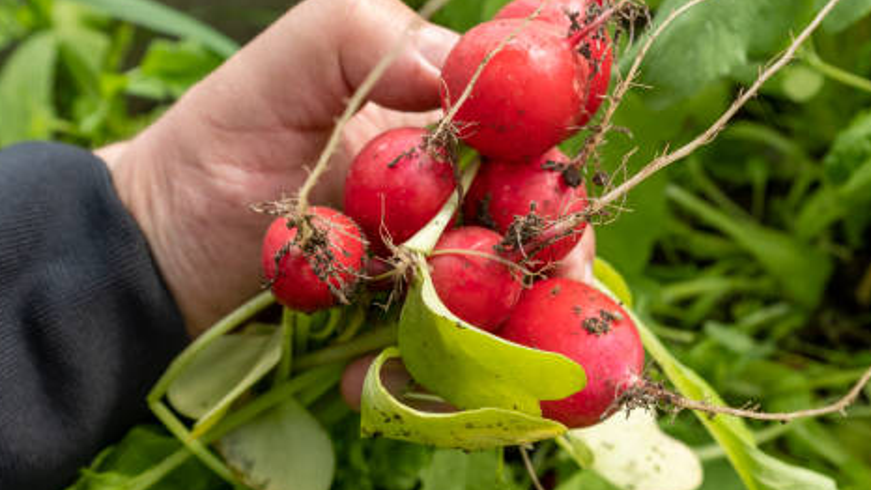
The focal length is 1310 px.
Operator: What's the z-distance of the red radish with soil @ (580,343) from the camera? Roughly is fine.
Robot: ~14 inches
Operator: what depth is the red radish @ (580,23) at
Roughly is fine.
Robot: ~14 inches
Operator: Please determine how far apart the red radish @ (580,23) and the red radish with soil @ (580,343) are. Roughly is fine.
Robot: ~4 inches
Operator: Check whether the red radish with soil @ (580,343) measures more than 0.81 inches from side to side.
Robot: Yes
